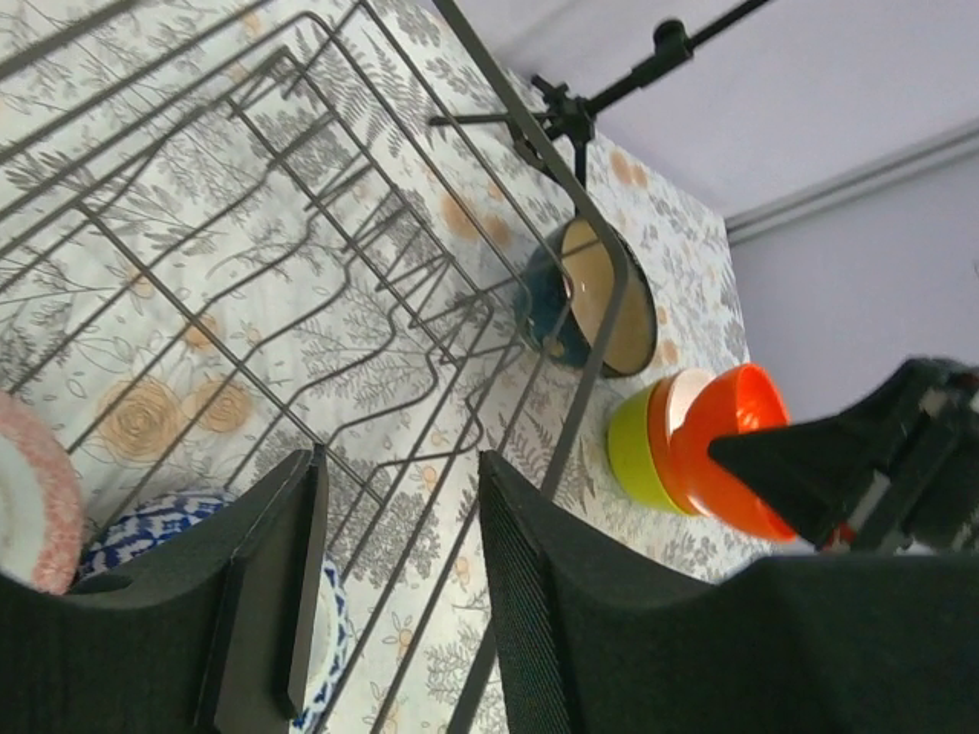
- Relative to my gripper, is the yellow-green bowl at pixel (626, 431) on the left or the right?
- Compared with the jaws, the yellow-green bowl at pixel (626, 431) is off to the right.
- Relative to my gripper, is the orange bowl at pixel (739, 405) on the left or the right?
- Compared with the jaws, the orange bowl at pixel (739, 405) is off to the right.
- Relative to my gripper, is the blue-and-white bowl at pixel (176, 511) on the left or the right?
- Compared with the jaws, the blue-and-white bowl at pixel (176, 511) is off to the left.
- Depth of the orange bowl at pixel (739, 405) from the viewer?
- The camera is separated from the orange bowl at pixel (739, 405) by 0.413 meters.
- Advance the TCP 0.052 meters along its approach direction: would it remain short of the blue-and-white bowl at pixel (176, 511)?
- nope
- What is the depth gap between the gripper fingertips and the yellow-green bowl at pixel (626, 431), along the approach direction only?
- The remaining forward travel before the fingers are even with the yellow-green bowl at pixel (626, 431) is 0.217 meters.
